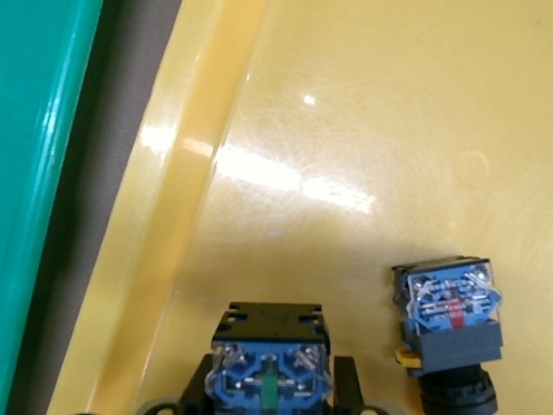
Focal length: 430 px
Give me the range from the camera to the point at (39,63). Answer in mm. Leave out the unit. 191
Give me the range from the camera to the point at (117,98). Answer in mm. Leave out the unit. 189
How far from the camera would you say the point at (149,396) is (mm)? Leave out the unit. 185
